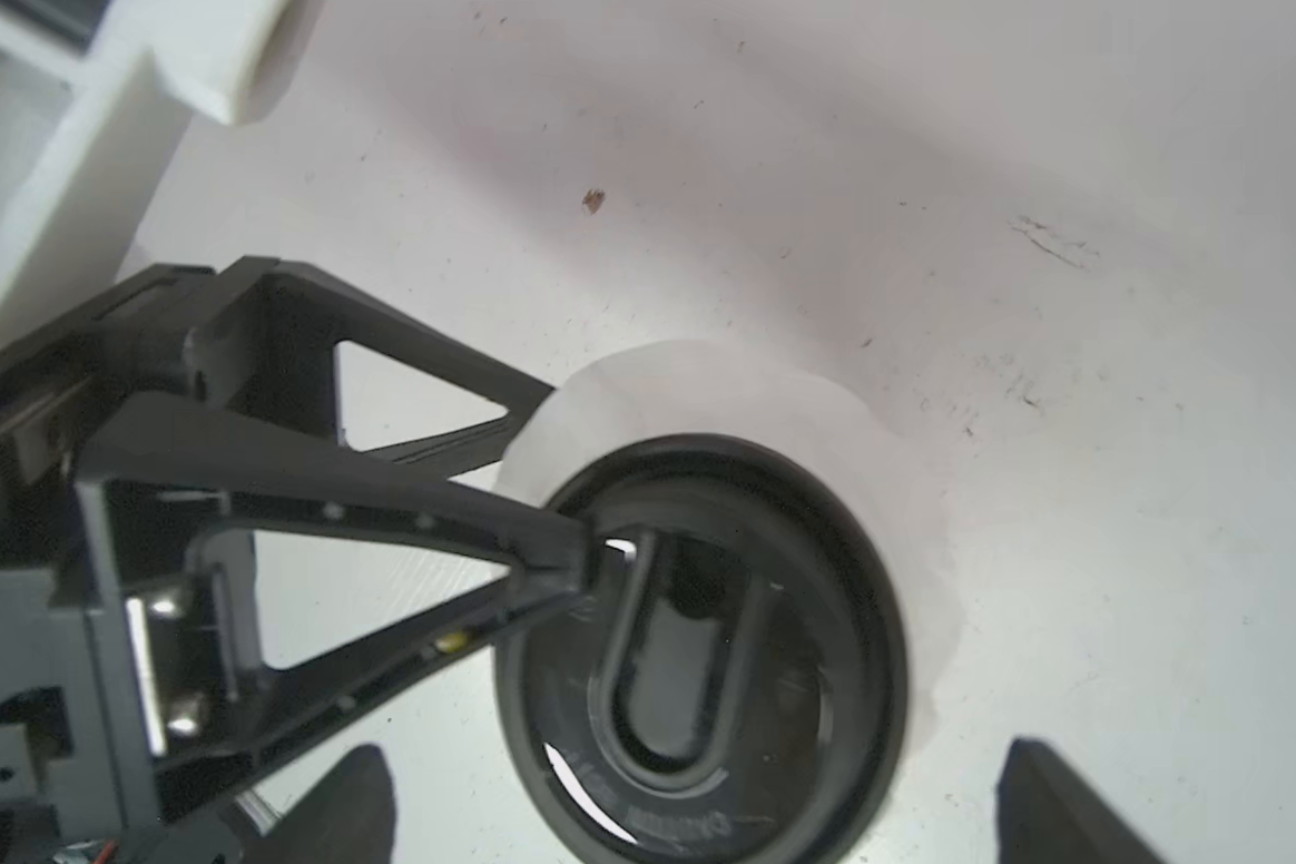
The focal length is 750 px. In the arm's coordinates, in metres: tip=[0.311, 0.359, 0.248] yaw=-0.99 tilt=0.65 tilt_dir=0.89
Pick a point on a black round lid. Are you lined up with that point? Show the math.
Black round lid: at (702, 668)
Going straight down, the gripper lands at: (695, 665)
Error right in the image ~ 0.001 m
Error up in the image ~ 0.000 m
Image right, in the arm's axes = (cos(yaw), sin(yaw)) = (cos(-0.99), sin(-0.99)) = (0.549, -0.836)
Image up, in the arm's axes = (-sin(yaw), cos(yaw)) = (0.836, 0.549)
Move = error right * image right + error up * image up = 0.001 * (0.549, -0.836) + 0.000 * (0.836, 0.549) = (0.001, -0.001) m
New position = tip + move = (0.311, 0.359) + (0.001, -0.001) = (0.312, 0.358) m
Length of the move = sqrt(0.001**2 + (-0.001)**2) = 0.001 m
Lined up (within 0.02 m)? 0.001 < 0.02, so yes
